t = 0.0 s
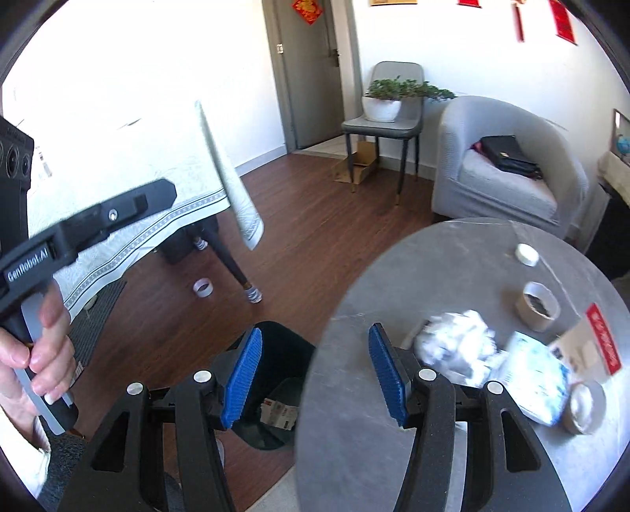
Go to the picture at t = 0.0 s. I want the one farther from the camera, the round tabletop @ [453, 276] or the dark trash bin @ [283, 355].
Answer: the dark trash bin
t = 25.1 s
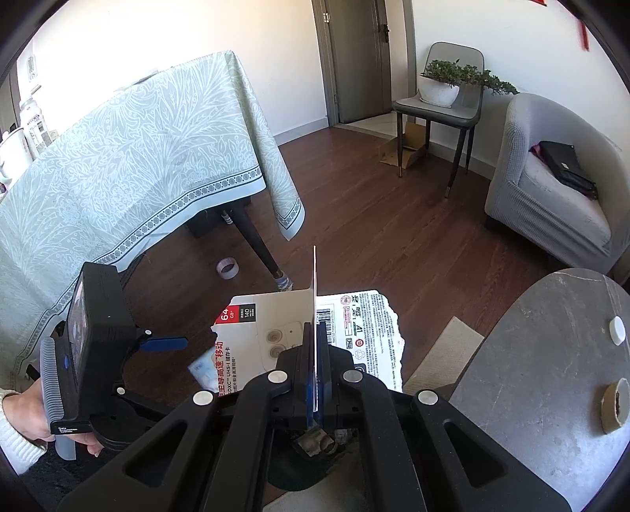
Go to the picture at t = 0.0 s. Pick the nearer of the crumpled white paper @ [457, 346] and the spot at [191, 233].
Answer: the crumpled white paper @ [457, 346]
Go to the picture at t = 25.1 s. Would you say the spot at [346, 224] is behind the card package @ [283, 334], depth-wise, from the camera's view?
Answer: yep
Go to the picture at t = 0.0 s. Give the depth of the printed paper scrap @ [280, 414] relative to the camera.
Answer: ~57.1 cm
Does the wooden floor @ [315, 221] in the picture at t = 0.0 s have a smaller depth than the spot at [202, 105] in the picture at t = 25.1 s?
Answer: nope
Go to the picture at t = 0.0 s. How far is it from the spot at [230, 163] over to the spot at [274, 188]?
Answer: ~114.8 cm
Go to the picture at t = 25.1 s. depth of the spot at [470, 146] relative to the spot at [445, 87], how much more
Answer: ~29.4 cm
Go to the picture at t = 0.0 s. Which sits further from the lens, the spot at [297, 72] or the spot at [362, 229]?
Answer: the spot at [297, 72]
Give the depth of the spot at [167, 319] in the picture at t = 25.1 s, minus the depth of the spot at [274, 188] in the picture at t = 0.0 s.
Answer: -82.2 cm
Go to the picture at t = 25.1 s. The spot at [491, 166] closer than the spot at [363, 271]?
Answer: nope
